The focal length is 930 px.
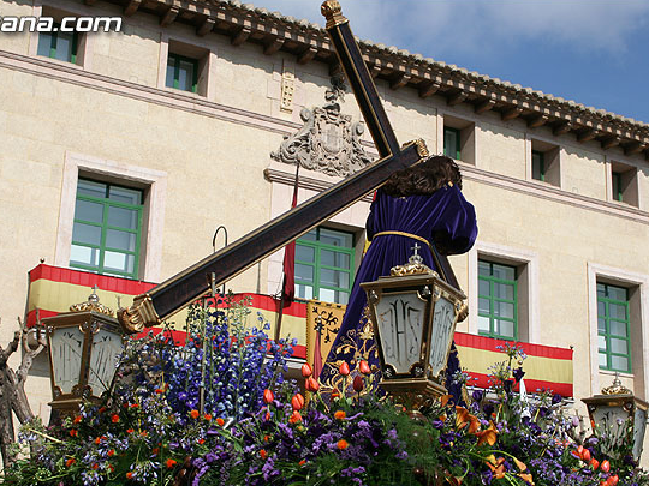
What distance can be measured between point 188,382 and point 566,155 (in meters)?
14.7

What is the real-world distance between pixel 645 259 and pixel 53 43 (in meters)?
11.7

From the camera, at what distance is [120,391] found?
16.1 feet

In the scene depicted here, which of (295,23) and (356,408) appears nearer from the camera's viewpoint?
(356,408)

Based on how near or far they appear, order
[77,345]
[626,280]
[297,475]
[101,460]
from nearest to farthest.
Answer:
[297,475]
[101,460]
[77,345]
[626,280]

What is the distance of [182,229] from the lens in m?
14.0

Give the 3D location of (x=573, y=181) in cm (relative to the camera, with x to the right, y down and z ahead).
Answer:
(484, -119, 1813)

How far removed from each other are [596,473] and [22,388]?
806cm

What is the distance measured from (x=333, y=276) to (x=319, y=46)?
3.82 metres

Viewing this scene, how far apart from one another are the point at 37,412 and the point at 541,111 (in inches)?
412

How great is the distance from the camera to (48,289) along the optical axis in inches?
484

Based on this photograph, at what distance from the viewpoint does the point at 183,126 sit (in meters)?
14.5

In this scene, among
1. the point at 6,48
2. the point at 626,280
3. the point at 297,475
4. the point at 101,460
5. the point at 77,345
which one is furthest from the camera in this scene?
the point at 626,280

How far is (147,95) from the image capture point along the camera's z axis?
14.3 metres

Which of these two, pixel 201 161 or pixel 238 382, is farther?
pixel 201 161

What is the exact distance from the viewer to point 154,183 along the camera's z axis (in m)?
14.0

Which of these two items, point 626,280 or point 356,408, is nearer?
point 356,408

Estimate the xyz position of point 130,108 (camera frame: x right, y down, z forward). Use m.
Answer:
(-2.93, -2.03, 14.17)

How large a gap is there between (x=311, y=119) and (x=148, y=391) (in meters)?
11.1

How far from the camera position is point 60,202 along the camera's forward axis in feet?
43.6

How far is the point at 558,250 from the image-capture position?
1744 cm

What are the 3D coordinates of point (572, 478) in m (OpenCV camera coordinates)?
(1.03, 0.98, 3.86)

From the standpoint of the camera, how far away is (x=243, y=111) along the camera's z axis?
15.0 m
